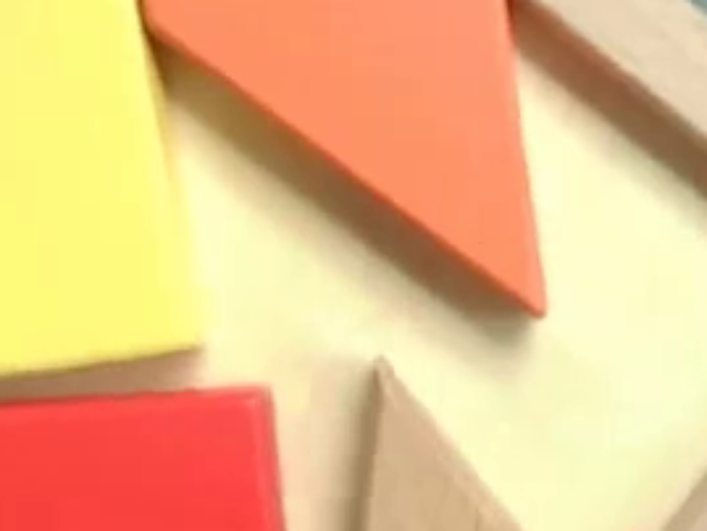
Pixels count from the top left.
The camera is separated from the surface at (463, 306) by 0.129 m.
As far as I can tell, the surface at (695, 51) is 0.120 m from the camera.
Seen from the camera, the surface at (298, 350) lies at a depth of 0.130 m.
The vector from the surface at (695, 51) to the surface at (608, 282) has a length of 0.026 m.
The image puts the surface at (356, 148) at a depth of 0.121 m.
